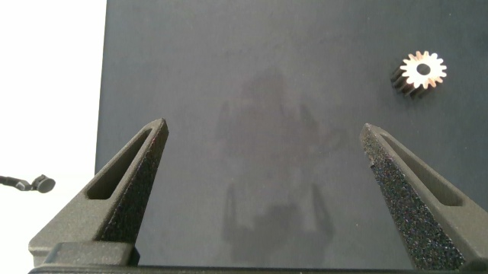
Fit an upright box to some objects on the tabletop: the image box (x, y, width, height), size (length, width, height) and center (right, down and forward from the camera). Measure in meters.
metal gear: [391, 51, 56, 46]; [0.053, 0.047, 0.034]; [0.223, -0.079, 0.317] m

